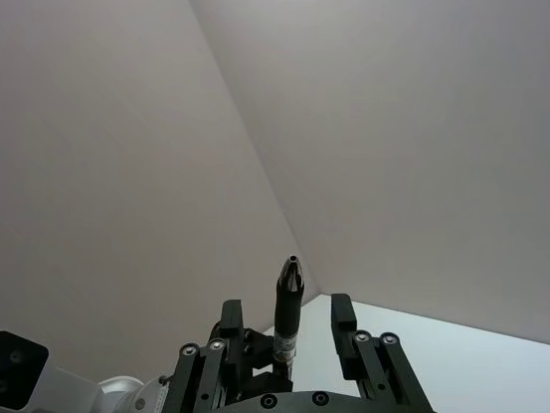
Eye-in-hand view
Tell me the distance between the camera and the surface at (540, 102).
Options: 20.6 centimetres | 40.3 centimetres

40.3 centimetres

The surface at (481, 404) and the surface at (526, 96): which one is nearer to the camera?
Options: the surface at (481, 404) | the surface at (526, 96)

the surface at (526, 96)

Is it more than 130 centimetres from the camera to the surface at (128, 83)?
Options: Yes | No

No

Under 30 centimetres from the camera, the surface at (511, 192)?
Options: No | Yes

No

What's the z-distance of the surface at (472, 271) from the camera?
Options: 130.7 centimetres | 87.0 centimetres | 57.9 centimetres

57.9 centimetres

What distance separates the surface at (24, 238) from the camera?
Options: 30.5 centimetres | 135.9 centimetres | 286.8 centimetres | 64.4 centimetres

64.4 centimetres

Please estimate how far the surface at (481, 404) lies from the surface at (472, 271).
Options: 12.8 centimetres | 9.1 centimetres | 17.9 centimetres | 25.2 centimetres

17.9 centimetres

